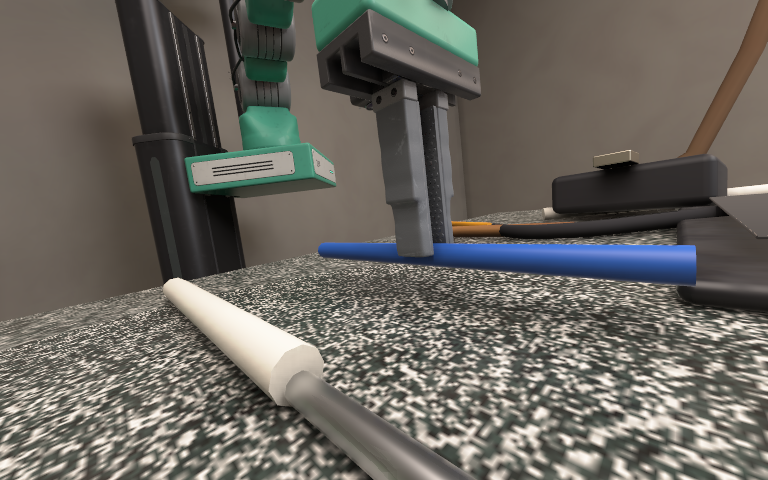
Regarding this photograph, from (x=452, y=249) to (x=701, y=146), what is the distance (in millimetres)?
828

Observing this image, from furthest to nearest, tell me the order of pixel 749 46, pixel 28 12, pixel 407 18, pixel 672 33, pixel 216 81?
pixel 672 33
pixel 216 81
pixel 28 12
pixel 749 46
pixel 407 18

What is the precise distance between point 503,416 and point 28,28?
136.7 centimetres

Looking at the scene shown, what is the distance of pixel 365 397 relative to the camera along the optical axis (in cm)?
10.4

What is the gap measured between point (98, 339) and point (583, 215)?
2.324ft

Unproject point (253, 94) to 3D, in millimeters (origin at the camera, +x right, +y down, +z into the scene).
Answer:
(-308, -344, 675)

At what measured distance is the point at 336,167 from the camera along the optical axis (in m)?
1.470

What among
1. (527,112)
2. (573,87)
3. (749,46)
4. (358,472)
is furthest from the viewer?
(527,112)

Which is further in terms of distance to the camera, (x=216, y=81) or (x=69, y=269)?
(x=216, y=81)

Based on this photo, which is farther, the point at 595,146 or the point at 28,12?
the point at 595,146

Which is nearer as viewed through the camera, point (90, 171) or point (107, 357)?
point (107, 357)

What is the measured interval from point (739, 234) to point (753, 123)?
71.91 inches

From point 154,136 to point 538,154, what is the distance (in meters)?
2.047

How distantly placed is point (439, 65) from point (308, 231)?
4.101ft

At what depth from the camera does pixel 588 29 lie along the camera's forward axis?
5.376 ft

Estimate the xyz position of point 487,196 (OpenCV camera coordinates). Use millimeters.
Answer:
(806, -339, 2223)

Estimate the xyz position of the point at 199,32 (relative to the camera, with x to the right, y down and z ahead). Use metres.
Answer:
(-0.679, -0.763, 1.051)

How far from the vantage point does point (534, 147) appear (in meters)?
1.935

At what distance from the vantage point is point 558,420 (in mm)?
83

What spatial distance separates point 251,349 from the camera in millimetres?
113

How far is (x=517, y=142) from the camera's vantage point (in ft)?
6.580

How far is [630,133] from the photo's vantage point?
158.4 cm

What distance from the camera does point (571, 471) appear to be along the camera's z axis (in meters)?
0.068
